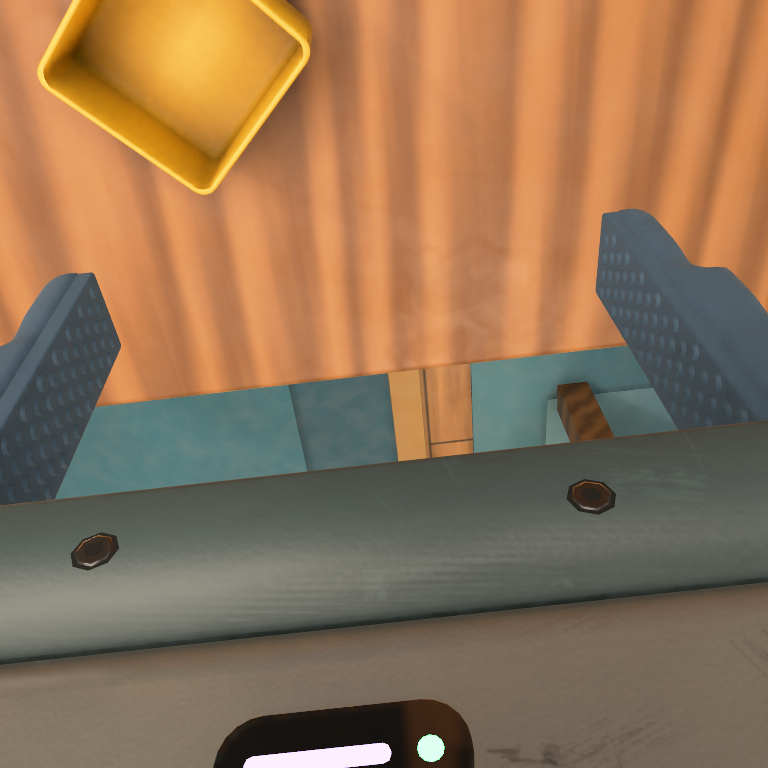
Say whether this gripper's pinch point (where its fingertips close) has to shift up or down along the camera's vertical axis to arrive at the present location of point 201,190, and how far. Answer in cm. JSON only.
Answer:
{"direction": "up", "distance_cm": 7.1}

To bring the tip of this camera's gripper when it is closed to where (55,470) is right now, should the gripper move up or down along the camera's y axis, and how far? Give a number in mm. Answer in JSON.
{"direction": "down", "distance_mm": 39}

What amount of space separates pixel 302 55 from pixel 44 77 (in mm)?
114

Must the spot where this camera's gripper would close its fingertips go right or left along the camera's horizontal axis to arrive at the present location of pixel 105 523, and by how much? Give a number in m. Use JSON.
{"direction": "left", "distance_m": 0.022}

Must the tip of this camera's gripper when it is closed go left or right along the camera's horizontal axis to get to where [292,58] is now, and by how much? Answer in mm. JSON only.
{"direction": "left", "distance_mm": 37}

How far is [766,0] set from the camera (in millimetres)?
361

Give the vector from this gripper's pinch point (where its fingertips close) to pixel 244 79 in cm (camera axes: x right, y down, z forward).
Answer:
(-6.4, -13.2, 20.3)

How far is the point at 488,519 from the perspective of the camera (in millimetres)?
71

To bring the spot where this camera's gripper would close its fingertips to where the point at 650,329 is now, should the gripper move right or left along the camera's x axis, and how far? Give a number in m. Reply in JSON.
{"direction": "right", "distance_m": 0.057}

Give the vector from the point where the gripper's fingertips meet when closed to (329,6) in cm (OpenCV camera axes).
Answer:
(-1.9, -16.1, 18.8)

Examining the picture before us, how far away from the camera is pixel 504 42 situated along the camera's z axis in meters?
0.36

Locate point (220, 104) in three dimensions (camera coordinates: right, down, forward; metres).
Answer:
(-0.085, -0.145, 0.372)

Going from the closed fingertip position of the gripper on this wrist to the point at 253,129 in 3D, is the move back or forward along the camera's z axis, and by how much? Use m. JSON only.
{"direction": "forward", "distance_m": 0.172}

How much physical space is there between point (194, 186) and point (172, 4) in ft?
0.28

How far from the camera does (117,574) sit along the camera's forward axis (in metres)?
0.07

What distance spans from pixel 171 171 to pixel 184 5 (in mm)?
80

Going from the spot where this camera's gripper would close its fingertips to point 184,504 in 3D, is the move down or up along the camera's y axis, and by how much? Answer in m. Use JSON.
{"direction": "down", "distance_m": 0.036}

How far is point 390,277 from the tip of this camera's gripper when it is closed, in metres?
0.28

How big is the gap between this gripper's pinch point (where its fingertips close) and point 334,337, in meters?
0.30

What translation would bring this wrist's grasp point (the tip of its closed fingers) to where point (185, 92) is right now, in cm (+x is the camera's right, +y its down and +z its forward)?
(-9.4, -12.6, 20.5)
